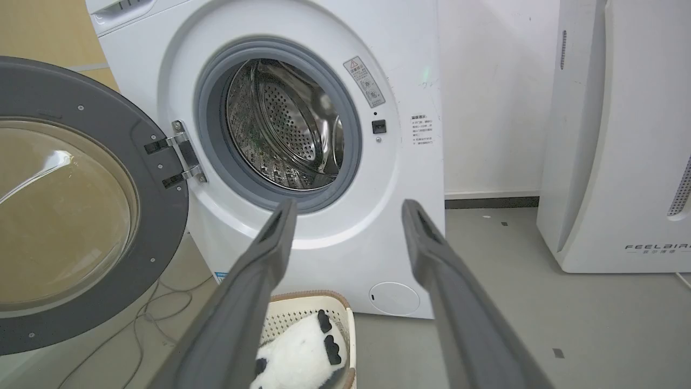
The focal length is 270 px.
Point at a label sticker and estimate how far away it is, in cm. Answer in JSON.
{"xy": [353, 65], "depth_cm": 40.2}
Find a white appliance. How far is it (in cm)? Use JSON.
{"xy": [612, 214], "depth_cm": 54.3}
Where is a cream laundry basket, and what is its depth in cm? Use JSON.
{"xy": [293, 306], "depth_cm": 58.8}
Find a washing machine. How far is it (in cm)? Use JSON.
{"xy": [277, 106], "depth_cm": 77.3}
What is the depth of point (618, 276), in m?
0.623
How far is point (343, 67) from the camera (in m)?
0.408
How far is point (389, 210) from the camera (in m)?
0.487
